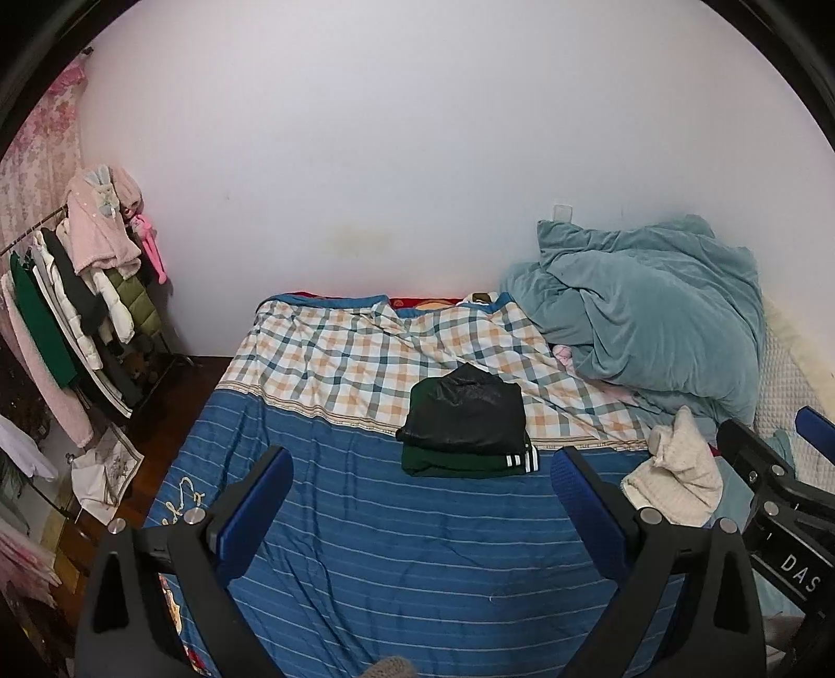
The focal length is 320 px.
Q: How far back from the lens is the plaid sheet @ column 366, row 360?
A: Looks like 99.6 centimetres.
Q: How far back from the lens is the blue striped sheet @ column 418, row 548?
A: Looks like 56.1 centimetres.
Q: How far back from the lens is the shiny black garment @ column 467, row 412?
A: Looks like 70.7 centimetres.
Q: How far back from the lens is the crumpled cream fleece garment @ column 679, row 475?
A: Looks like 55.2 centimetres.
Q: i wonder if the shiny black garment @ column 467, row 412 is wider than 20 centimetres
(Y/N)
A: Y
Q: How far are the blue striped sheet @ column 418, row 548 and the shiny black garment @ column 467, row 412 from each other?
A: Roughly 31.7 centimetres in a straight line.
